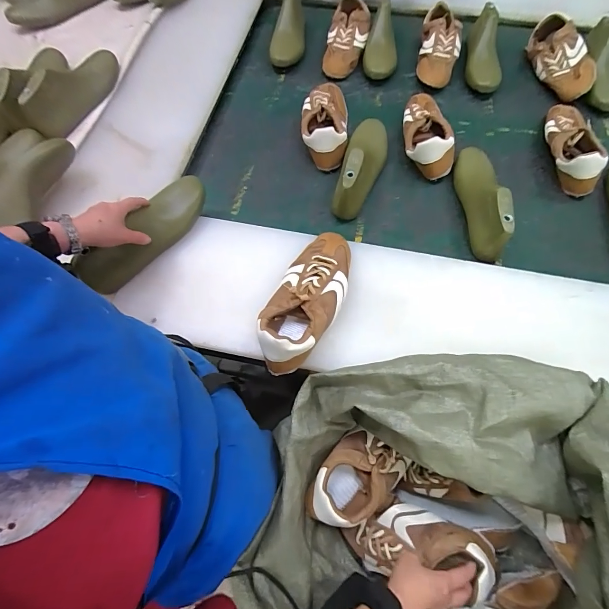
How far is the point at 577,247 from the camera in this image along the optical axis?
2.226 ft

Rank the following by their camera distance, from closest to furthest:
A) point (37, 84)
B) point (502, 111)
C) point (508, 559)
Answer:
1. point (508, 559)
2. point (37, 84)
3. point (502, 111)

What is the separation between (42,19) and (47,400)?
117.0cm

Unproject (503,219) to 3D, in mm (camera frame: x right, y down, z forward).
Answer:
(348, -149, 593)

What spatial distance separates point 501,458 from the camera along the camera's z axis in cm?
39.6

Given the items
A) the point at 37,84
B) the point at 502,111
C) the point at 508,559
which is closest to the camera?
the point at 508,559

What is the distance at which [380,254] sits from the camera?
61.6cm

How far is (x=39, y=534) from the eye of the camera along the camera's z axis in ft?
0.486

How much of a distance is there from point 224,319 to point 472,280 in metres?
0.431

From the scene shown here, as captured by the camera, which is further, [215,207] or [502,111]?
[502,111]

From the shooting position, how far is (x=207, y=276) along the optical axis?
60.6cm

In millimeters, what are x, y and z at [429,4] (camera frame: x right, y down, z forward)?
(360, -859, 970)

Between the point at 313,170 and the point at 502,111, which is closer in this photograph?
the point at 313,170

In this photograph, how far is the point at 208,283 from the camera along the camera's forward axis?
1.973 feet

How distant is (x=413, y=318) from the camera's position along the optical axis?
1.904 feet

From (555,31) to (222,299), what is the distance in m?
1.098

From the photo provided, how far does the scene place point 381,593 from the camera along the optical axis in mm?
371

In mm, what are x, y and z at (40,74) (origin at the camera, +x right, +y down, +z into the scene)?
(-518, -451, 663)

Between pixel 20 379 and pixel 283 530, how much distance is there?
42.5 cm

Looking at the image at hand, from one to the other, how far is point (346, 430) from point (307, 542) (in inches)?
6.61

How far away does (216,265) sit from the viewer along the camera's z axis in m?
0.618

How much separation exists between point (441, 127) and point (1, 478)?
0.834m

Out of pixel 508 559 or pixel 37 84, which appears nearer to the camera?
pixel 508 559
